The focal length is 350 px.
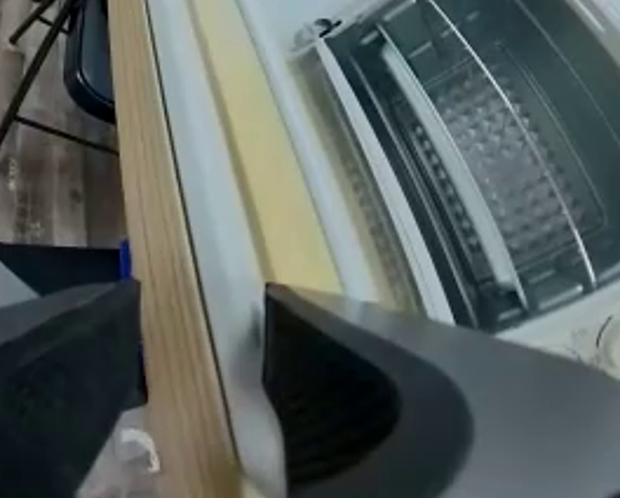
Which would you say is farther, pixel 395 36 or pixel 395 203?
pixel 395 36

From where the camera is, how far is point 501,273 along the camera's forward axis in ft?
1.099

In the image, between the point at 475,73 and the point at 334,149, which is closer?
the point at 334,149

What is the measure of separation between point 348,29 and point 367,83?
0.065 m

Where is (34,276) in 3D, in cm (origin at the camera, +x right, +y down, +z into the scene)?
(-53.7, 9.5, 60.4)

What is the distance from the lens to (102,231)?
79.7 centimetres

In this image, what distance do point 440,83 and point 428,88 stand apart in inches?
0.79

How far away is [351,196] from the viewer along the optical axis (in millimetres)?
323

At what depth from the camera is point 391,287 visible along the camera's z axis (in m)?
0.317

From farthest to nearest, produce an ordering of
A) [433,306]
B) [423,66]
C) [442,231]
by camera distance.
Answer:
1. [423,66]
2. [442,231]
3. [433,306]

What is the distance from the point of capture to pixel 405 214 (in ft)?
1.064

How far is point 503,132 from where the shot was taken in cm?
50.3

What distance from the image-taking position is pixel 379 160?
1.070 ft

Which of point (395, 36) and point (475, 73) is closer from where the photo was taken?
point (395, 36)

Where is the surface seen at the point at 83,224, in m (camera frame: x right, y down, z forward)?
(-0.535, -0.028, 0.756)

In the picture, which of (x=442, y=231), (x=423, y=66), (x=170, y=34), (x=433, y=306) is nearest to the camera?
(x=170, y=34)

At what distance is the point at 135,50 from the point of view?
0.129 m

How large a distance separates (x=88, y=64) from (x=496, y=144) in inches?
26.55

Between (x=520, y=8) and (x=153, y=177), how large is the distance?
41.0 centimetres

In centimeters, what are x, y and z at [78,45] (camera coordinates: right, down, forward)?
(-40.2, -34.1, 46.2)

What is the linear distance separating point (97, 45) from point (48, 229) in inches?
17.41

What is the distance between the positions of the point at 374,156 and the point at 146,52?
0.788 feet

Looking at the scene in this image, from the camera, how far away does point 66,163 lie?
0.743m
